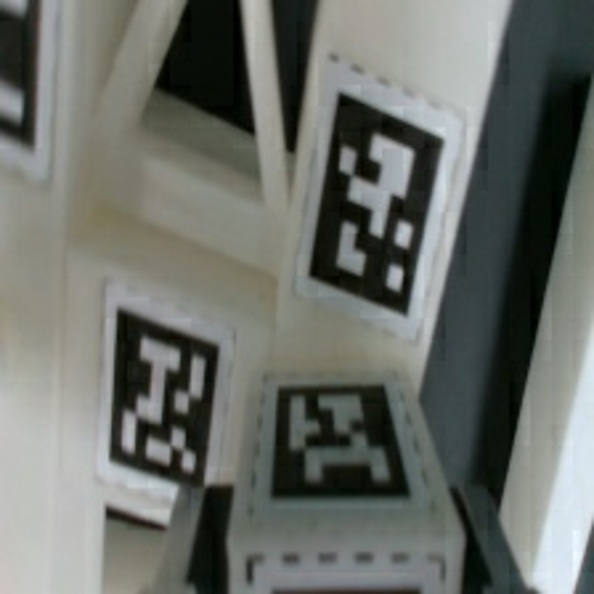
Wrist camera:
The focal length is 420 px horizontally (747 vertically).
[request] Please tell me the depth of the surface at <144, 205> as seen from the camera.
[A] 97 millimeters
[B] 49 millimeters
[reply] [A]
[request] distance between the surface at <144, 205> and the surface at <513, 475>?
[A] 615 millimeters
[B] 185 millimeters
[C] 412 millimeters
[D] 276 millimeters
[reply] [B]
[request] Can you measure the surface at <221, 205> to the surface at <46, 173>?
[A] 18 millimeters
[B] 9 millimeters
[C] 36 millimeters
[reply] [C]
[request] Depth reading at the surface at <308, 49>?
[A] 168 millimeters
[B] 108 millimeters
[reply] [A]
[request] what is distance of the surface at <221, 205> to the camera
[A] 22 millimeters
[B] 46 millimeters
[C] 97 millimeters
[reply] [C]
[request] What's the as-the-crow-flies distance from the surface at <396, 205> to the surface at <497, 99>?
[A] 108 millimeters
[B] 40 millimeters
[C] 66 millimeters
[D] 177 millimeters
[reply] [A]
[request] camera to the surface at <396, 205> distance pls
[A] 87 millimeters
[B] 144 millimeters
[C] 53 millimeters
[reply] [A]
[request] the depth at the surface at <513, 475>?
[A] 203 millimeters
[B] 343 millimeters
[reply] [A]
